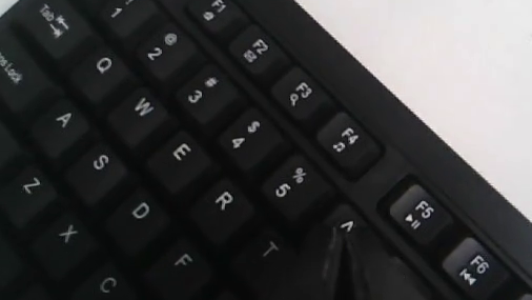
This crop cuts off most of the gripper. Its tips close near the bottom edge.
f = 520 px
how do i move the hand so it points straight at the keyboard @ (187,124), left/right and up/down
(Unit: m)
0.043 m to the left; 0.028 m up

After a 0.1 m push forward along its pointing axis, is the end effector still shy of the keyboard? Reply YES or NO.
NO

